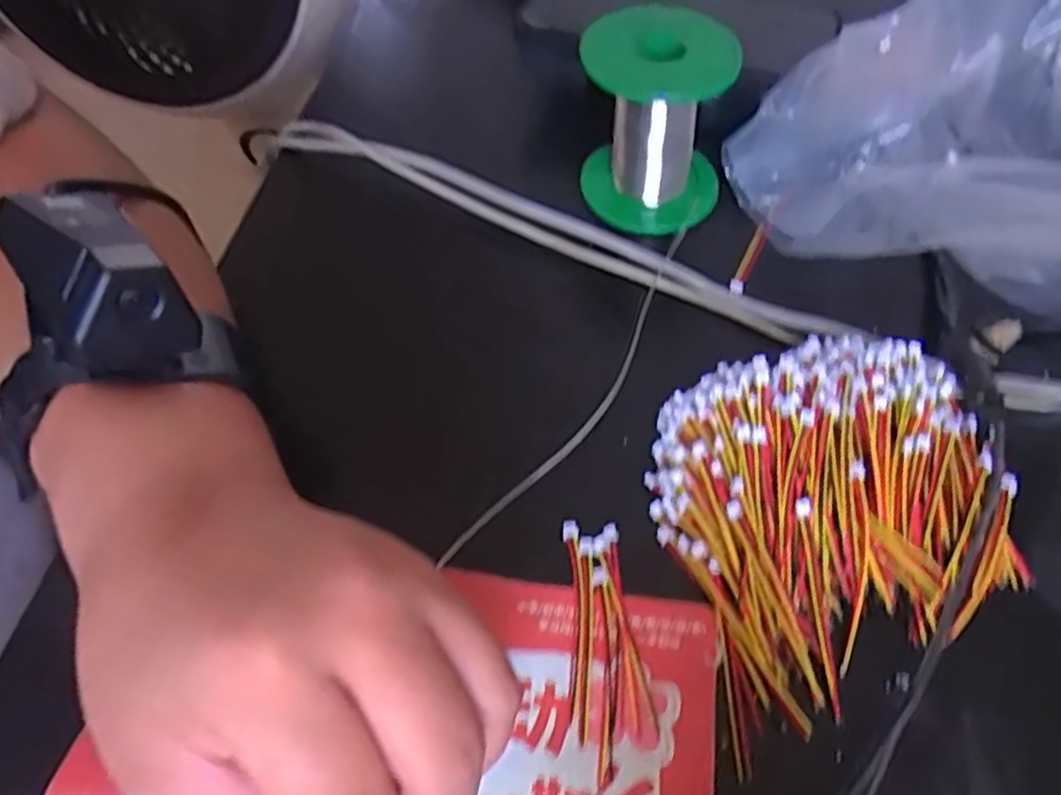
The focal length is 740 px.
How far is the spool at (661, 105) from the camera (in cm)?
34.6
